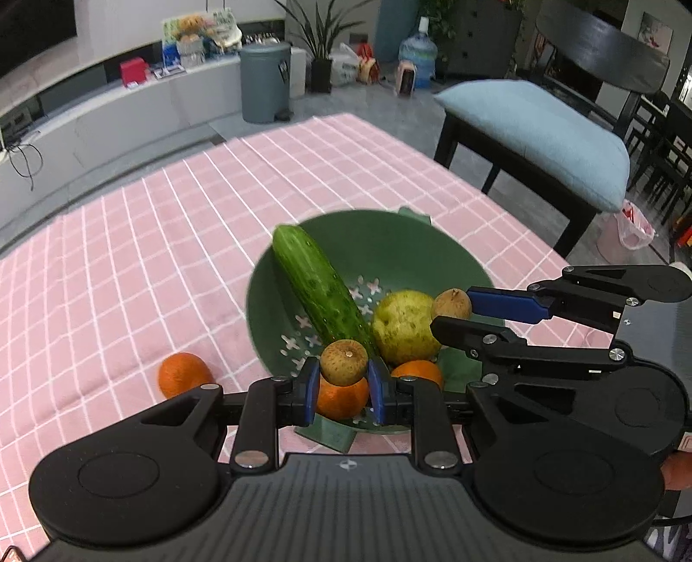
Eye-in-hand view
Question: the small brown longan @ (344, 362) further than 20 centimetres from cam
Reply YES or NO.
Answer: NO

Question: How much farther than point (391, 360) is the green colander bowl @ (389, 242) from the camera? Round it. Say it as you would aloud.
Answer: five centimetres

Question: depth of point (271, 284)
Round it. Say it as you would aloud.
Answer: twenty-five centimetres

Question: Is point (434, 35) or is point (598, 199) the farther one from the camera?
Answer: point (434, 35)

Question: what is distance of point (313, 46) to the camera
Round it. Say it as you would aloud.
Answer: one hundred fifty-two centimetres

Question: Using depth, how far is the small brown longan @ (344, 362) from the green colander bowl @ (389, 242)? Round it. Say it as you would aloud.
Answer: eighteen centimetres

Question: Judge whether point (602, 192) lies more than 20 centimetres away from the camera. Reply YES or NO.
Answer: YES

